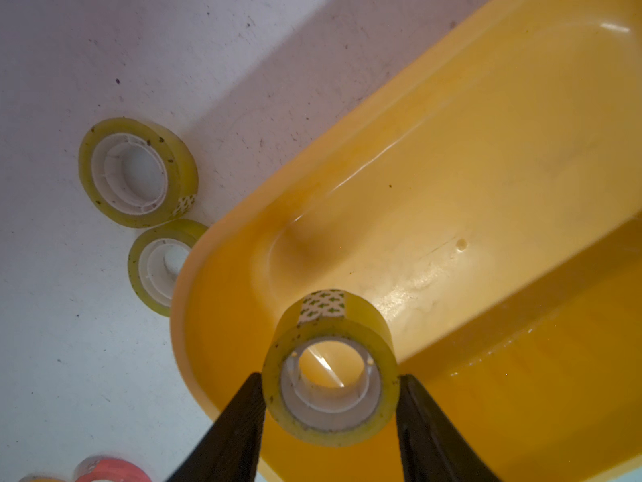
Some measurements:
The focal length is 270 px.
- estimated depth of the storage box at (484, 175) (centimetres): 13.6
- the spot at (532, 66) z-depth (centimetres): 12.3
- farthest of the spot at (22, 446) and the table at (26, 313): spot at (22, 446)
